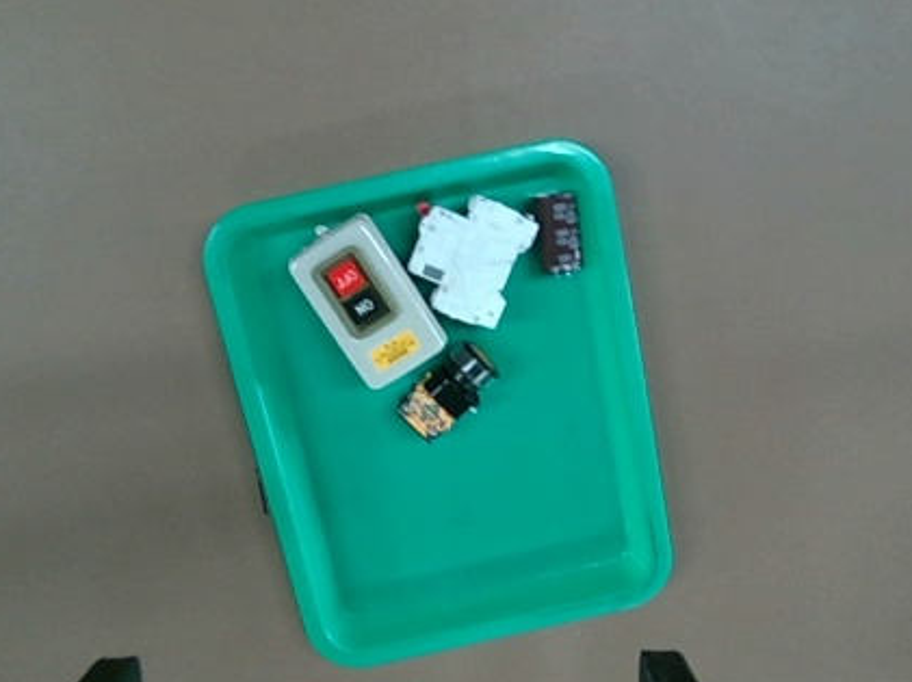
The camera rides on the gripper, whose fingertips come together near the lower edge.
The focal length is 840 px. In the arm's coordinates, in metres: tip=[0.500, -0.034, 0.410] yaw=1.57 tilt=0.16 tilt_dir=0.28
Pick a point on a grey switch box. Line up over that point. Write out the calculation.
Grey switch box: at (365, 299)
Going straight down, the gripper lands at: (405, 313)
Offset right in the image ≈ -0.024 m
Offset up in the image ≈ 0.010 m
Image right, in the arm's axes = (cos(yaw), sin(yaw)) = (cos(1.57), sin(1.57)) = (0.001, 1.000)
Image up, in the arm's axes = (-sin(yaw), cos(yaw)) = (-1.000, 0.001)
Move = offset right * image right + offset up * image up = -0.024 * (0.001, 1.000) + 0.010 * (-1.000, 0.001) = (-0.010, -0.024) m
Goal = tip + move = (0.500, -0.034) + (-0.010, -0.024) = (0.490, -0.058) m
Distance to move = sqrt((-0.010)^2 + (-0.024)^2) = 0.026 m
Lined up before the move (within 0.02 m)? 0.026 >= 0.02, so no
